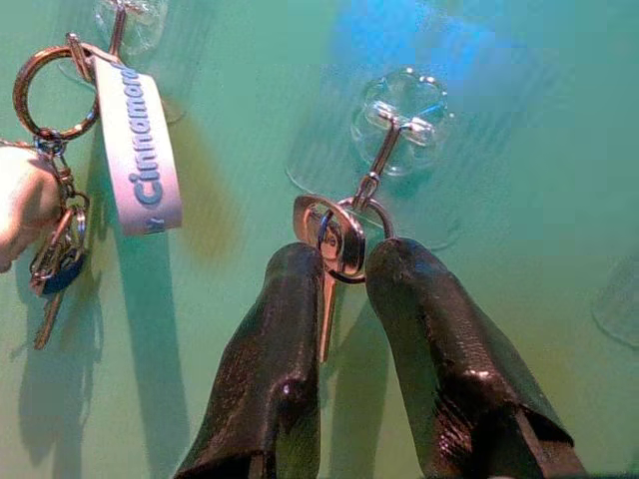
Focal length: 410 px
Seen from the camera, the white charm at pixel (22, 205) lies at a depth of 11.1 centimeters.
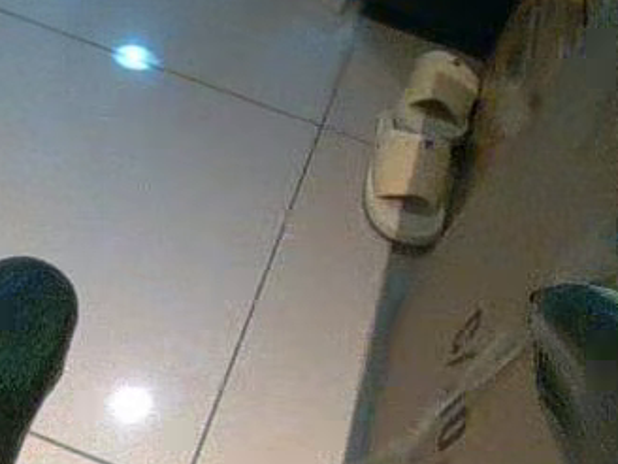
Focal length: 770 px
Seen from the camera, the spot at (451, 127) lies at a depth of 100.7 centimeters.
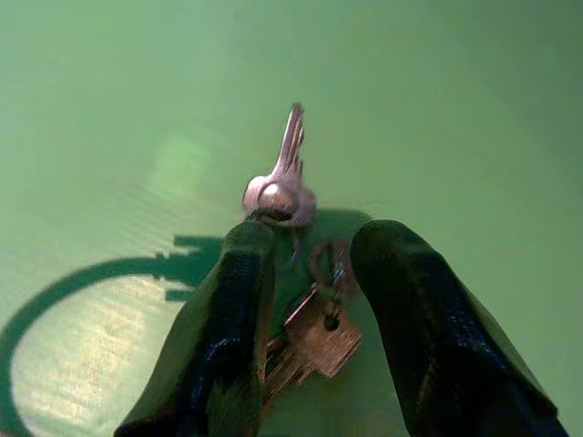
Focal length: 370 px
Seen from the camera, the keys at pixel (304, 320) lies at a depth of 11.5 centimeters.
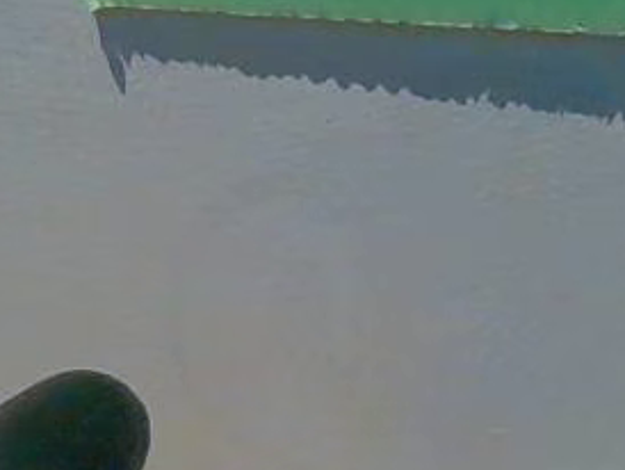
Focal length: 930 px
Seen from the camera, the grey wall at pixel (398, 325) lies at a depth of 27.8 centimeters.
